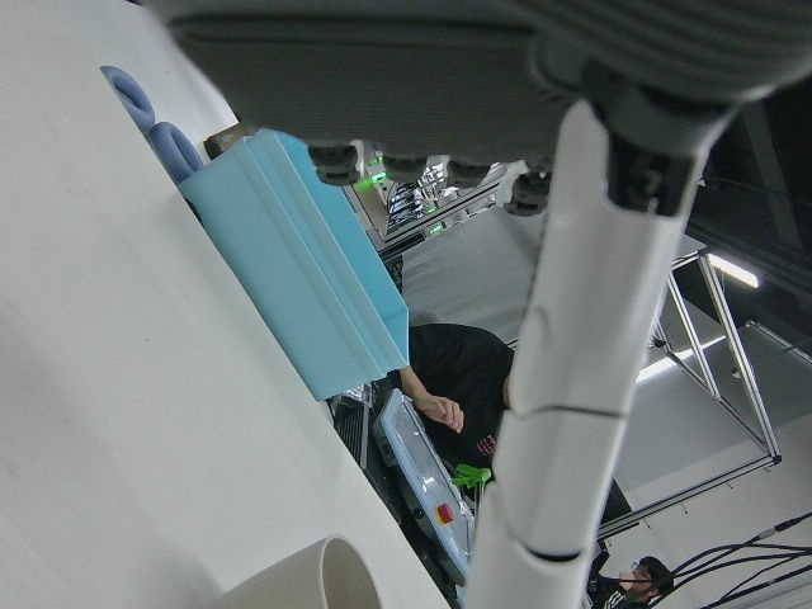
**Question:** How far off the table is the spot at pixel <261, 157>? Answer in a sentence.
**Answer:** Relative to the table, the height of the spot at pixel <261, 157> is 90 millimeters.

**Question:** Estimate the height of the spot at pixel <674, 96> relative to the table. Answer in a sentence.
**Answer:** Measured up from the table, the spot at pixel <674, 96> is at 293 millimeters.

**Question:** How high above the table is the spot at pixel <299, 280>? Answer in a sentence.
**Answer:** Measured up from the table, the spot at pixel <299, 280> is at 58 millimeters.

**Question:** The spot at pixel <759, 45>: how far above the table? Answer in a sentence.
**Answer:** Measured up from the table, the spot at pixel <759, 45> is at 303 millimeters.

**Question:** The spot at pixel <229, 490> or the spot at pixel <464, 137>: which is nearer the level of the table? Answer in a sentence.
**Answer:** The one that's lower is the spot at pixel <229, 490>.

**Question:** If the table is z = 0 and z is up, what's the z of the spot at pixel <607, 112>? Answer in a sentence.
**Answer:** Relative to the table, the height of the spot at pixel <607, 112> is 287 millimeters.

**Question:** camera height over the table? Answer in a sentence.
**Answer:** The camera is 263 millimeters above the table.

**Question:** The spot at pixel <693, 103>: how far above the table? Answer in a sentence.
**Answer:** The spot at pixel <693, 103> is 295 millimeters above the table.

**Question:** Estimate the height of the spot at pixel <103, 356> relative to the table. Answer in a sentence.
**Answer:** The spot at pixel <103, 356> is 0 millimeters above the table.

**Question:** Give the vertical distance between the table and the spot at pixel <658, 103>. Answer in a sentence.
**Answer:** The spot at pixel <658, 103> is 292 millimeters above the table.

